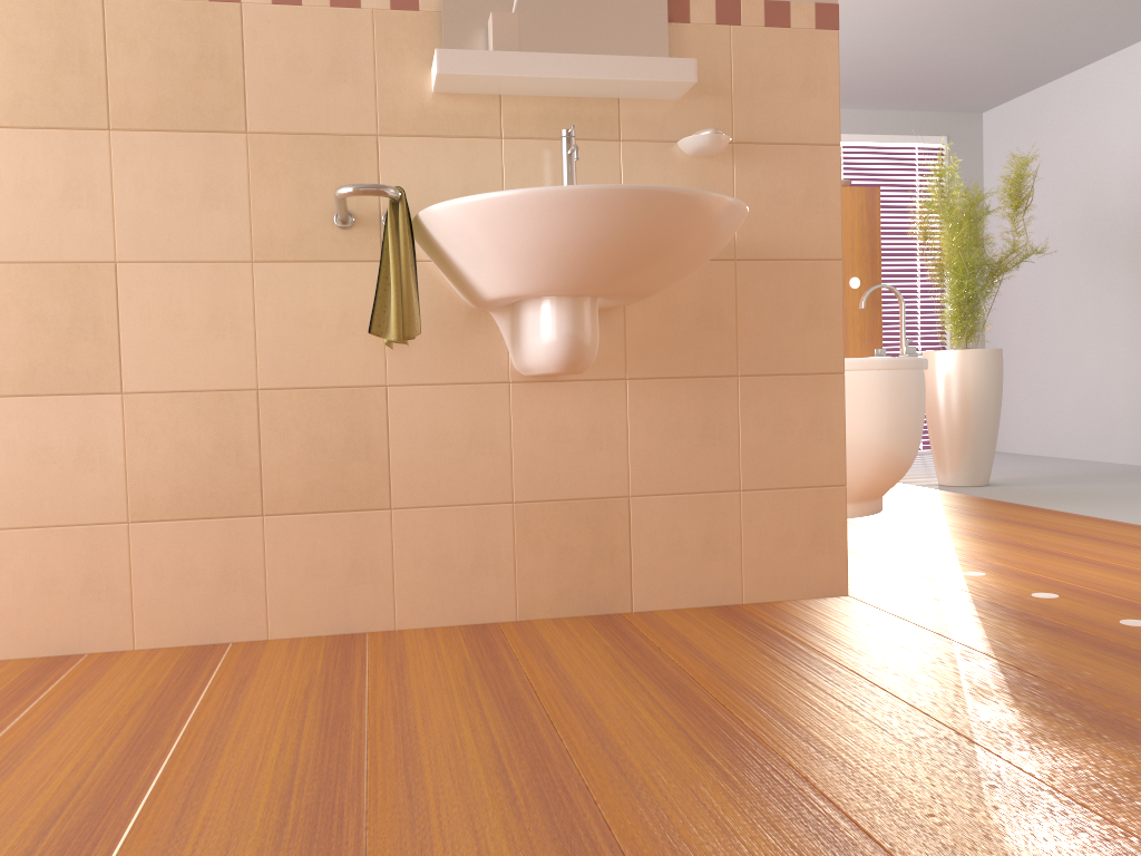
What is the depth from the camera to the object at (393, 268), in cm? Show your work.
Edge pixels: (398, 188), (398, 342)
Real span across the view ~ 30.7 cm
Span in pixels = 342 - 188 = 154 px
Focal length ~ 990 px
Depth = focal length * real span / span in pixels = 990 * 30.7 / 154 = 197.4 cm
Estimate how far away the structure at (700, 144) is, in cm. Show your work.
Edge pixels: (680, 149), (730, 138)
Real span across the view ~ 11.4 cm
Span in pixels = sqrt((730 - 680)**2 + (149 - 138)**2) = 51 px
Depth = focal length * real span / span in pixels = 990 * 11.4 / 51 = 221.3 cm
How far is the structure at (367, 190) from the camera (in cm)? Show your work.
Edge pixels: (334, 223), (397, 188)
Real span across the view ~ 14.2 cm
Span in pixels = sqrt((397 - 334)**2 + (223 - 188)**2) = 72 px
Depth = focal length * real span / span in pixels = 990 * 14.2 / 72 = 195.2 cm
